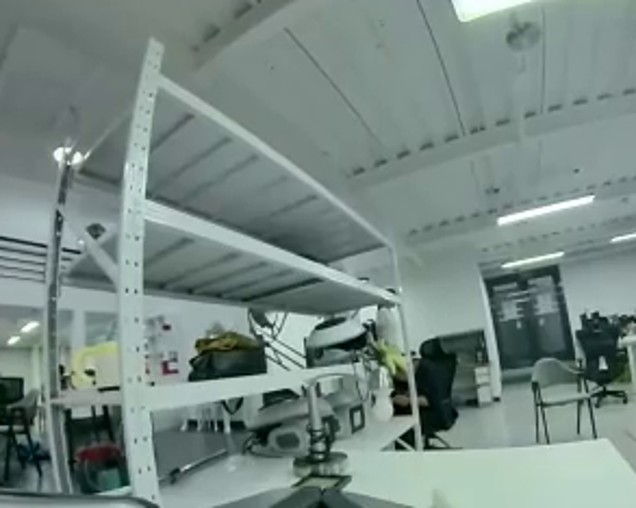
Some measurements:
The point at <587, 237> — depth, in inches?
The point at <587, 237> sits about 173 inches away.

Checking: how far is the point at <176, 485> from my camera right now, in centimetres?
I'd estimate 92 centimetres.

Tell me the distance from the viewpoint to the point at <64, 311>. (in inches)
Roughly 217 inches.

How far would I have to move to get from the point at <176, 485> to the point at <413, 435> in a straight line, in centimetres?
~175 centimetres

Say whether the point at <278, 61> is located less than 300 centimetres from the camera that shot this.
Yes.

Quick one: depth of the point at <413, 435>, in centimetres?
Close to 208 centimetres.

